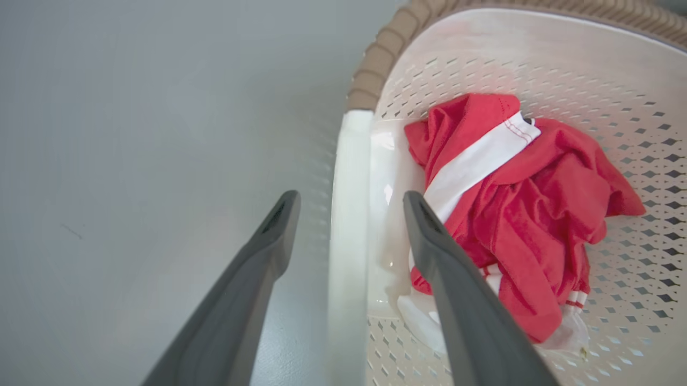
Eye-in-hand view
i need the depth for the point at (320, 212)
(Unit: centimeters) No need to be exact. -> 22 centimeters
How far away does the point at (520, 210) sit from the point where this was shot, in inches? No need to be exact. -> 6 inches
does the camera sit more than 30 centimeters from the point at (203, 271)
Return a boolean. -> False
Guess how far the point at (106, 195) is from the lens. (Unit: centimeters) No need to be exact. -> 18 centimeters
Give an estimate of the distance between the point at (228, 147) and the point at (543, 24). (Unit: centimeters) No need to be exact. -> 20 centimeters
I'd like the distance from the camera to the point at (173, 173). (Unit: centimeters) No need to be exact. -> 19 centimeters
